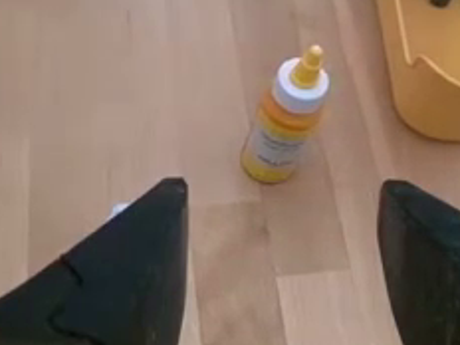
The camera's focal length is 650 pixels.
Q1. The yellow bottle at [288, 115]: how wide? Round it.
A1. 3 cm

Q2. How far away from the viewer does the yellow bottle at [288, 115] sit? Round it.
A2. 34 cm

